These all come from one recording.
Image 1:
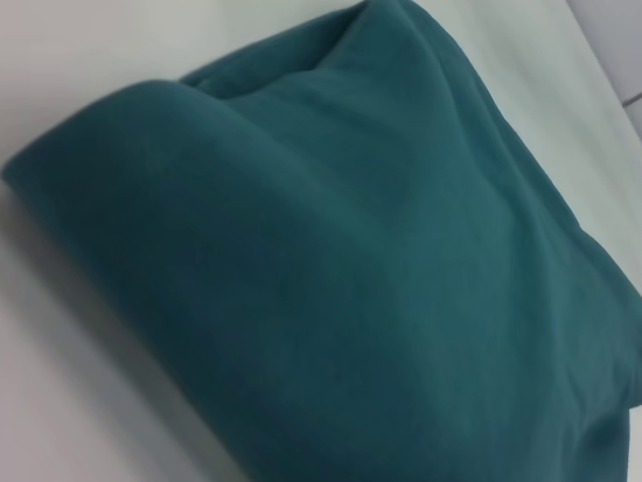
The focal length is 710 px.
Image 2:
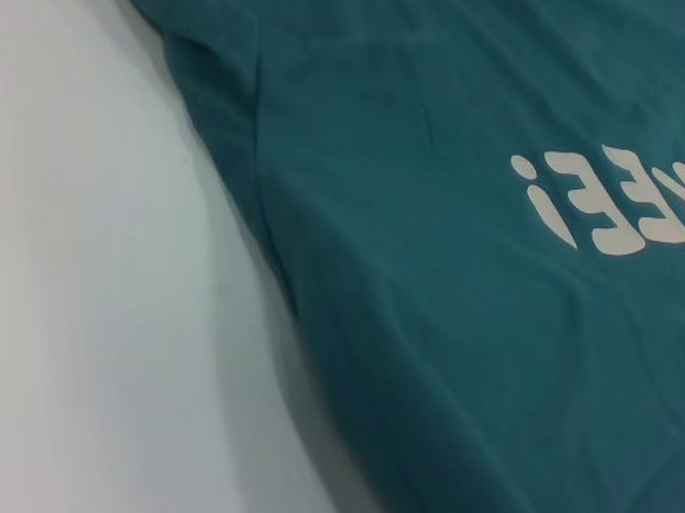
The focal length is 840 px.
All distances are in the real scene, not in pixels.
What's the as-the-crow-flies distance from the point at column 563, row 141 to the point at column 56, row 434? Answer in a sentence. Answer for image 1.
Measured in 3D, the distance from the point at column 563, row 141 to the point at column 56, row 434 is 46.4 cm.

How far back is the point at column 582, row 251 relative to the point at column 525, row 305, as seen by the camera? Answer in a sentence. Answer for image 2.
The point at column 582, row 251 is farther from the camera than the point at column 525, row 305 by 4.6 cm.

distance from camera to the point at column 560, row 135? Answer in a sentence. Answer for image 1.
The distance from the camera to the point at column 560, row 135 comes out to 54.2 cm.

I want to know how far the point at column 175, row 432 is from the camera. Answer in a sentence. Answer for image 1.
The distance between the lens and the point at column 175, row 432 is 18.9 cm.

